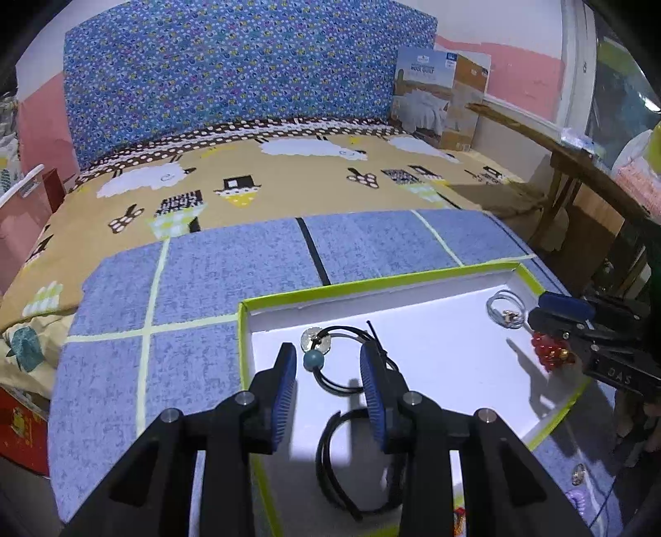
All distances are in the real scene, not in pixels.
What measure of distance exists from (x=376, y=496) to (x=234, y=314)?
0.529 feet

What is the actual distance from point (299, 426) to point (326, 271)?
136 mm

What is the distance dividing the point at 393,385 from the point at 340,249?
0.18 metres

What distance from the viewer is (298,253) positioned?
0.796 ft

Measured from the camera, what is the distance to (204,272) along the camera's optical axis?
217 mm

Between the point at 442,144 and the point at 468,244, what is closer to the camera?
the point at 468,244

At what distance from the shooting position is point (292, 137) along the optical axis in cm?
85.9

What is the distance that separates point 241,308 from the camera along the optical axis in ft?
0.50

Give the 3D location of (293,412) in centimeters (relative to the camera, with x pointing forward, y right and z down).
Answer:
(13.9, -2.0, 7.7)

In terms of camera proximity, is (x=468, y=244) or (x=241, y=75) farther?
(x=241, y=75)

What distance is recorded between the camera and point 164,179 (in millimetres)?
539

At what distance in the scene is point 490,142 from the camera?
982 millimetres

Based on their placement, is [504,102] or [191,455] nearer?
[191,455]

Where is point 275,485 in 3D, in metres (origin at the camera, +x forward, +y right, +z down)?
(0.104, -0.028, 0.110)

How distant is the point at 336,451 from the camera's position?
12.1cm

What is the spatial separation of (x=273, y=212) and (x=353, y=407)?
36.9 centimetres

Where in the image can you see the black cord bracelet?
[330,359]

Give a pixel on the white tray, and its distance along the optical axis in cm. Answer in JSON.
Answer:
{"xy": [413, 288], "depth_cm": 19.6}

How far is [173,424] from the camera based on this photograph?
0.06m
